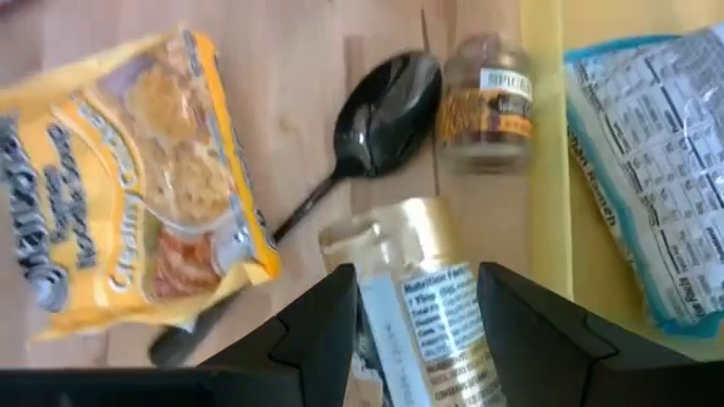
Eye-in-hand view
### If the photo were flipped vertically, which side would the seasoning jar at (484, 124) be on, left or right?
Right.

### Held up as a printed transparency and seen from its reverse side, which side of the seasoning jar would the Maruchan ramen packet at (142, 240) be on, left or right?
Right.

